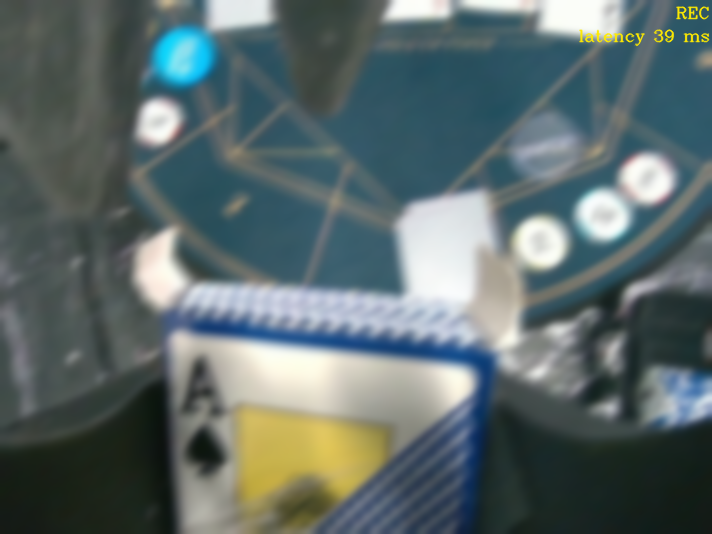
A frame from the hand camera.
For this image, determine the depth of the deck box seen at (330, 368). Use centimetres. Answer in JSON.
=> {"value_cm": 8.7}
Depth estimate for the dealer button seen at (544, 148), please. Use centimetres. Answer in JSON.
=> {"value_cm": 38.4}
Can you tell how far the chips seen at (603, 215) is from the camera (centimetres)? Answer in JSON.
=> {"value_cm": 37.8}
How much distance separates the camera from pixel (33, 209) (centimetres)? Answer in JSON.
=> {"value_cm": 38.7}
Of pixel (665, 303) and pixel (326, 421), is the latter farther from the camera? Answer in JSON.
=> {"value": false}
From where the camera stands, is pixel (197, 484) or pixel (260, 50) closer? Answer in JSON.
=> {"value": "pixel (197, 484)"}
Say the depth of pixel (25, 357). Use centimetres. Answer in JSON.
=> {"value_cm": 36.8}
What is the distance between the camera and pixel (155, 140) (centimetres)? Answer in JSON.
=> {"value_cm": 38.4}
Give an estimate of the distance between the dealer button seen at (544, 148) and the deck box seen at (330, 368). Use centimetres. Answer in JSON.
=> {"value_cm": 35.0}
